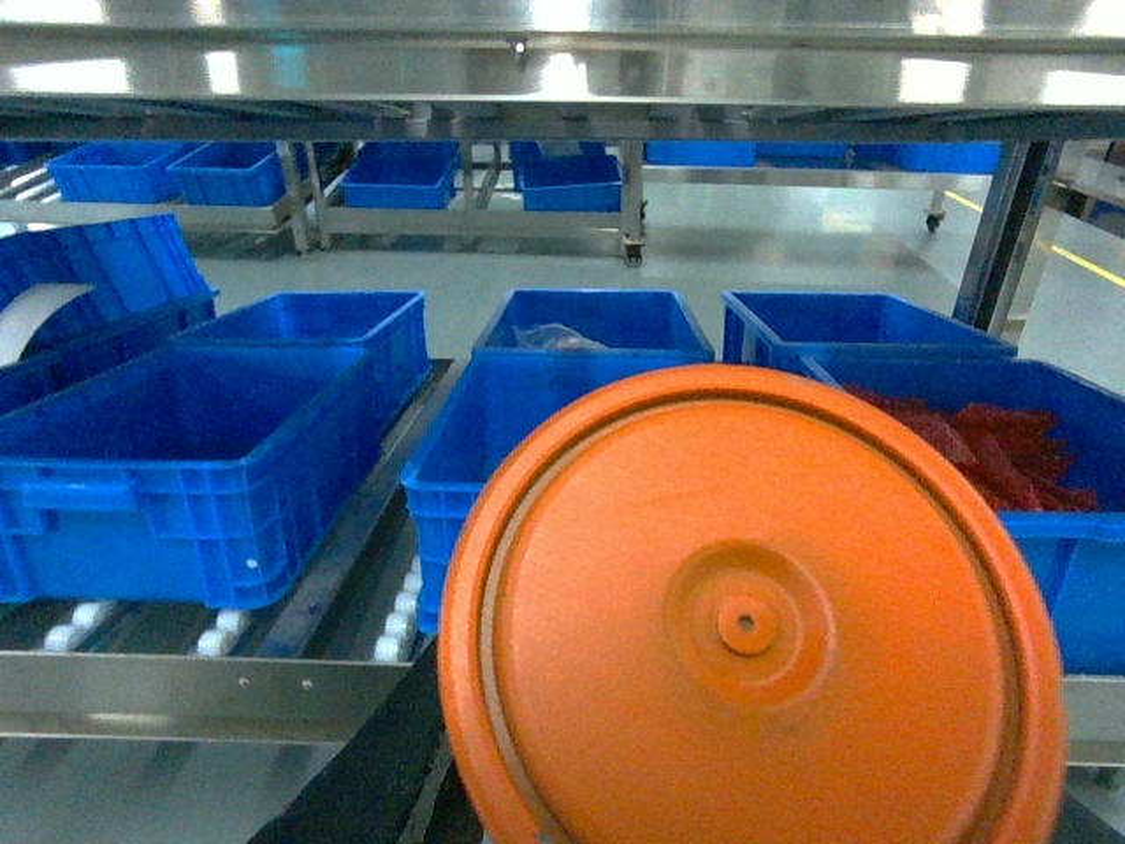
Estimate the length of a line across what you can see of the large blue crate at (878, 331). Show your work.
True size: about 42.7 cm
Edges: (725, 331), (979, 331)
Size in the image = 979 - 725 = 254 px
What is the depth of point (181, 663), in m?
0.61
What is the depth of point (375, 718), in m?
0.07
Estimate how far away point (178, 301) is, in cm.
129.4
